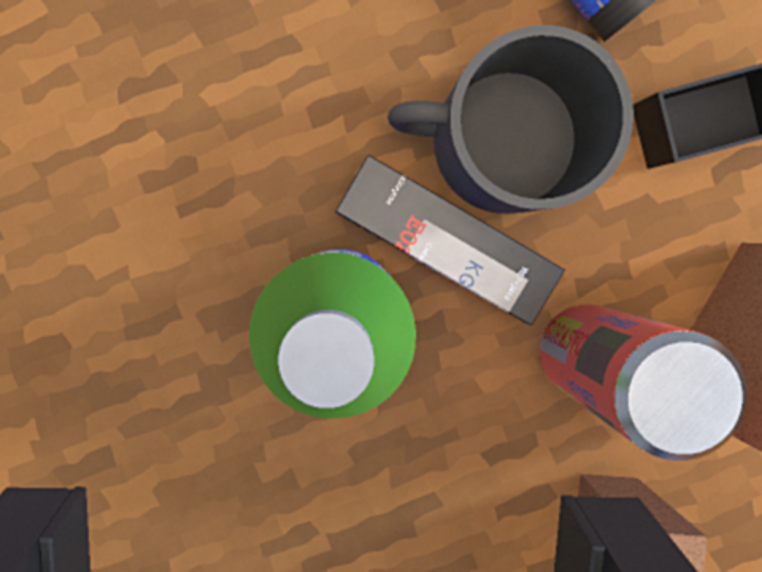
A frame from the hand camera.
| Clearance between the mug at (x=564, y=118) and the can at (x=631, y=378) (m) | 0.06 |
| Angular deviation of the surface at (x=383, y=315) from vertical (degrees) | 27 |
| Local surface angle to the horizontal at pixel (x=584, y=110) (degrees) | 90 |
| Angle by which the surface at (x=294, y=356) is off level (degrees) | 0 |
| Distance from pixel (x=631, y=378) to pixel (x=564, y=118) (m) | 0.18 |
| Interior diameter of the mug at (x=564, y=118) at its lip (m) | 0.07 |
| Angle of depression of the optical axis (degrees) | 86 |
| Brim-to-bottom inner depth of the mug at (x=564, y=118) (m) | 0.08 |
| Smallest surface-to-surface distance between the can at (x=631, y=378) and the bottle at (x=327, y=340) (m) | 0.08 |
